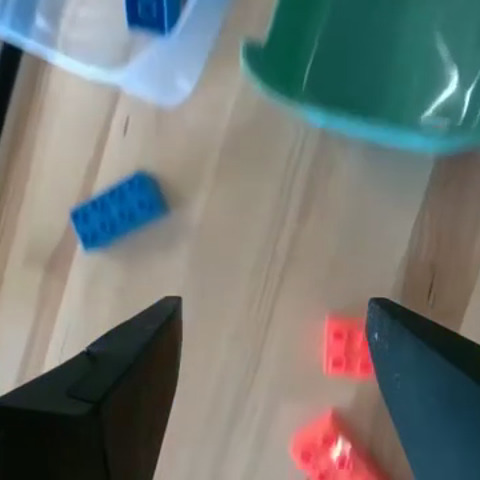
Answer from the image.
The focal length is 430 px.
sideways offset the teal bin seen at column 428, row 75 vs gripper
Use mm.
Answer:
right 100 mm
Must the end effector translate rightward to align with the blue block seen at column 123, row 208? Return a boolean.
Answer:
false
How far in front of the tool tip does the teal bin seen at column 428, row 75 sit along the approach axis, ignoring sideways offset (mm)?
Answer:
181 mm
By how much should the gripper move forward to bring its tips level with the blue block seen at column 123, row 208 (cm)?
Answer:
18.9 cm
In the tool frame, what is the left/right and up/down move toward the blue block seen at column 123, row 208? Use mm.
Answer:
left 93 mm, down 23 mm
